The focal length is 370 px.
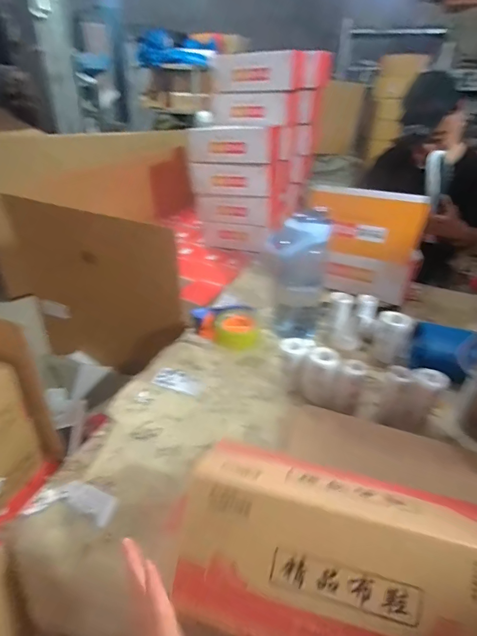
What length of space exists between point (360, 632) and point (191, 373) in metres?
0.529

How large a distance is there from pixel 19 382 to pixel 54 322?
70.3cm

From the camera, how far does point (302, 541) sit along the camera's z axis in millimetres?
318

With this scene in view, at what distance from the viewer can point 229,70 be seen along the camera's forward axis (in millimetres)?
1384

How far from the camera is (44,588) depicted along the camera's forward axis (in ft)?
1.581

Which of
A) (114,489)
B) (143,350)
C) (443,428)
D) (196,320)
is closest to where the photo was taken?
(114,489)

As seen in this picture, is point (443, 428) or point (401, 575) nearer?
point (401, 575)

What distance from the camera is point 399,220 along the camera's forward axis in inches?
39.50

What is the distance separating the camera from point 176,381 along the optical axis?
0.759m

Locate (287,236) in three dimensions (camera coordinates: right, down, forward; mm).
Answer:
(105, -177, 808)

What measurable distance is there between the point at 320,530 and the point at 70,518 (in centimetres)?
37.3

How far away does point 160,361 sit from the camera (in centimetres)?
80.6

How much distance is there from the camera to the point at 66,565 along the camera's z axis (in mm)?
482

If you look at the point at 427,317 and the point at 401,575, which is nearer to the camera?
the point at 401,575

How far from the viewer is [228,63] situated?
1371 millimetres

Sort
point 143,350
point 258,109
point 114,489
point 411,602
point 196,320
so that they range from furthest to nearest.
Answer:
1. point 258,109
2. point 143,350
3. point 196,320
4. point 114,489
5. point 411,602

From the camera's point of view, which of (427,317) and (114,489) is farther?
(427,317)

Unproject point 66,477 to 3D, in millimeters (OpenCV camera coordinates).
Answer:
(-258, 238, 558)

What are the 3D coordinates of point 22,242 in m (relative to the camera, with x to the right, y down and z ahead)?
(-0.735, -0.256, 1.272)

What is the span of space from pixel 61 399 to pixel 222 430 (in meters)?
0.735

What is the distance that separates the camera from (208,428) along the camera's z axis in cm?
65.2

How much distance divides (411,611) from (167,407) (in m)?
0.484

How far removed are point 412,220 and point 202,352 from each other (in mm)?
646
